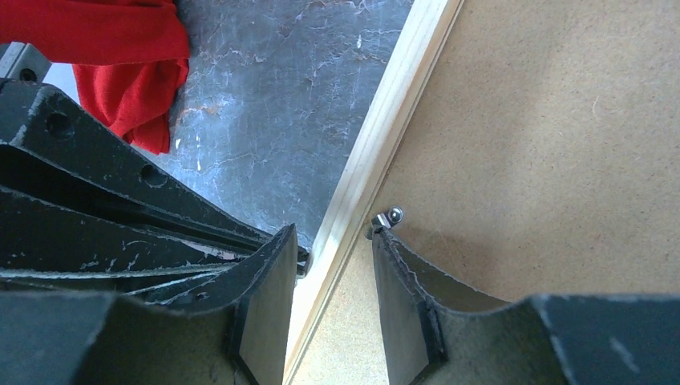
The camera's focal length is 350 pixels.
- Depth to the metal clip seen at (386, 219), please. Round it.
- Approx. 16 centimeters
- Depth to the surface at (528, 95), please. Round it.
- Approx. 12 centimeters
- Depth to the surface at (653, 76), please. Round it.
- Approx. 10 centimeters
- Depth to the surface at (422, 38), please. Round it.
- Approx. 13 centimeters
